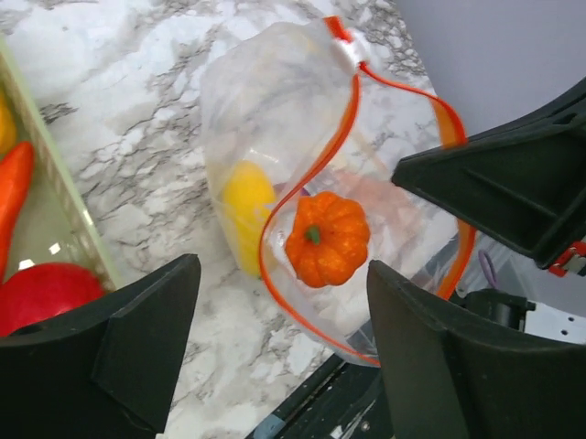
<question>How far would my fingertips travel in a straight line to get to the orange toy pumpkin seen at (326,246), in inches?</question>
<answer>5.5 in</answer>
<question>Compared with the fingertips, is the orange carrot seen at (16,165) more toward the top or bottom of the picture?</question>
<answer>top</answer>
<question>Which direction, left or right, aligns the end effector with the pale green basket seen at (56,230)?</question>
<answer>left</answer>
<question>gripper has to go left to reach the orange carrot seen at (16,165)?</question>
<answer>yes</answer>
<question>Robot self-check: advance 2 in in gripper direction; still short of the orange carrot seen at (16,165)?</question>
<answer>yes</answer>
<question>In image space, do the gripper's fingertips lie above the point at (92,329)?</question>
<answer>yes</answer>
